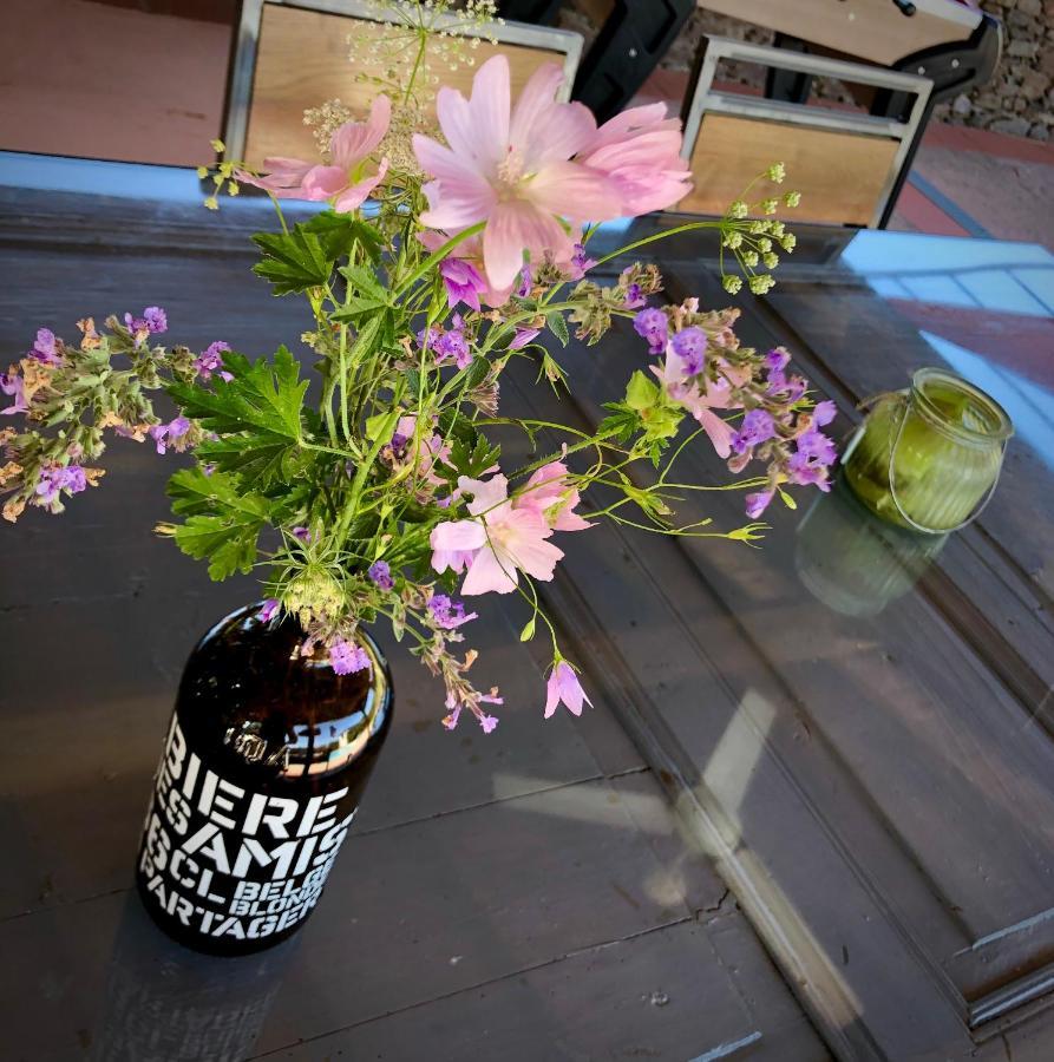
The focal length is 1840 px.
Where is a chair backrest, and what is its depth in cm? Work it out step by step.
Location: (799, 138)
Endpoints: (686, 126), (910, 150)
Apparent size = √((910 − 686)² + (150 − 126)²) = 225 px
Real size ≈ 41.4 cm
Distance from the camera = focal length × real size / apparent size = 1840 × 41.4 / 225 = 338.6 cm
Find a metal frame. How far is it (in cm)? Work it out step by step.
Location: (803, 112)
Endpoints: (699, 77), (918, 129)
Apparent size = √((918 − 699)² + (129 − 77)²) = 225 px
Real size ≈ 40.4 cm
Distance from the camera = focal length × real size / apparent size = 1840 × 40.4 / 225 = 330.4 cm
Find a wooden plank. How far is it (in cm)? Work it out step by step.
Location: (805, 156)
Endpoints: (692, 158), (888, 177)
Apparent size = √((888 − 692)² + (177 − 158)²) = 197 px
Real size ≈ 36.4 cm
Distance from the camera = focal length × real size / apparent size = 1840 × 36.4 / 197 = 340.0 cm
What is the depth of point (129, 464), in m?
2.23
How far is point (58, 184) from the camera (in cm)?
248.6
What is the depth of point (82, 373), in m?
1.64
